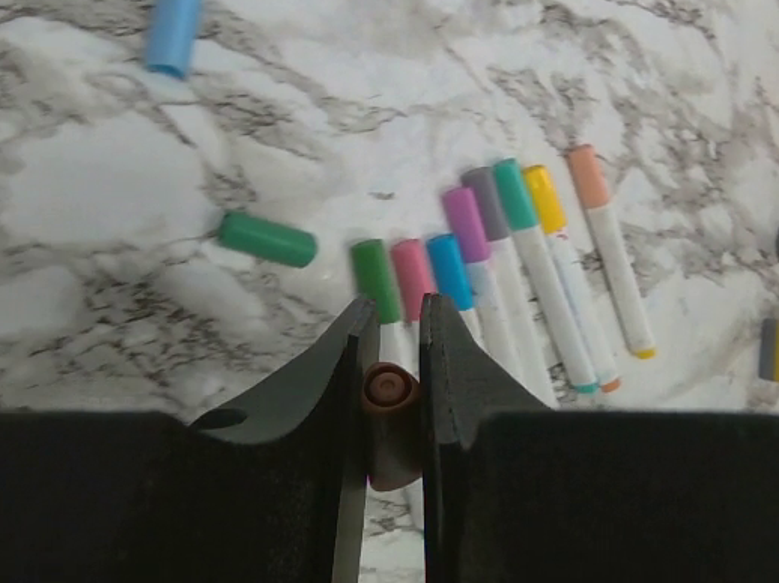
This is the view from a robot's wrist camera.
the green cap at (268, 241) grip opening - 0.01 m
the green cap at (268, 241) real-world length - 0.03 m
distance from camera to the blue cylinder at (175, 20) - 0.17 m
